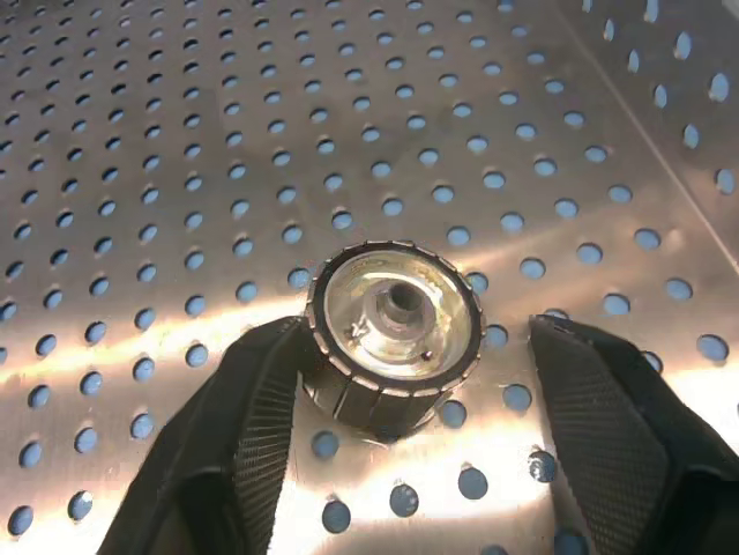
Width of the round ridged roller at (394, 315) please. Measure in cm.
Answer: 3.4
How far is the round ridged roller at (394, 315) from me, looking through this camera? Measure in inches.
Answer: 3.7
